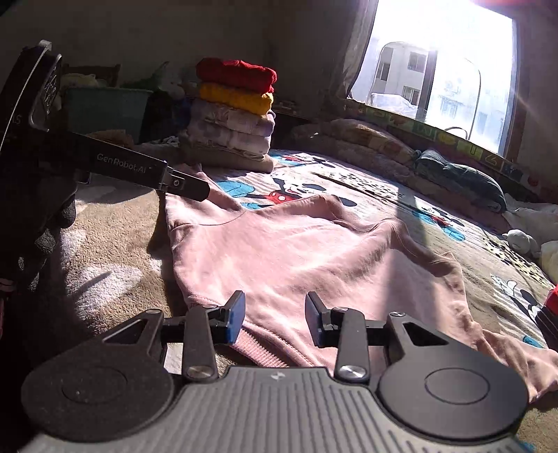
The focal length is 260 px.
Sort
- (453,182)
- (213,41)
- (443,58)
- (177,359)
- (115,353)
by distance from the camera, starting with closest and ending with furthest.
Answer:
(115,353) → (177,359) → (453,182) → (443,58) → (213,41)

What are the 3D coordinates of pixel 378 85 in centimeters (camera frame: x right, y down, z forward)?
(77.2, -112.9, 161.2)

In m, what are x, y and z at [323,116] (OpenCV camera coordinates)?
(0.374, -0.935, 1.872)

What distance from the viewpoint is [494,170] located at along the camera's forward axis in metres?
1.188

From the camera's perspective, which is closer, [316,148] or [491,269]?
[491,269]

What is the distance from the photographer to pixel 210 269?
24.0 centimetres

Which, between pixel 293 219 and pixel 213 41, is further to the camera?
pixel 213 41

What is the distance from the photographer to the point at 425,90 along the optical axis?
4.738 feet

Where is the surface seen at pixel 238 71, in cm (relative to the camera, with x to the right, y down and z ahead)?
(-8.9, -38.4, 51.9)

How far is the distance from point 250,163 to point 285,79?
1808 mm

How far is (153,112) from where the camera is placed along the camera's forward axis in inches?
48.04

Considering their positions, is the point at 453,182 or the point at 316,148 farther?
the point at 316,148

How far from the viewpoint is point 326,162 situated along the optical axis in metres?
1.166

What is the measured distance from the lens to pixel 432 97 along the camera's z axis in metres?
1.431

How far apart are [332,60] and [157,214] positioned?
2.005 metres

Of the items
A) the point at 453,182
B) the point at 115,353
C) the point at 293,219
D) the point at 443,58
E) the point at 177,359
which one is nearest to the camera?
the point at 115,353

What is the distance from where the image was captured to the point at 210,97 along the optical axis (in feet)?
1.778

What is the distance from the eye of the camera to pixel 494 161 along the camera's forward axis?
1.179m

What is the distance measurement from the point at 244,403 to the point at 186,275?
0.612 feet

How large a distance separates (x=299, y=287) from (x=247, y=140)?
474mm

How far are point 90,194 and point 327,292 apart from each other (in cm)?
36.9

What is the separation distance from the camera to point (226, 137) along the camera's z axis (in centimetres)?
59.4

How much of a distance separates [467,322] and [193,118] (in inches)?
26.00
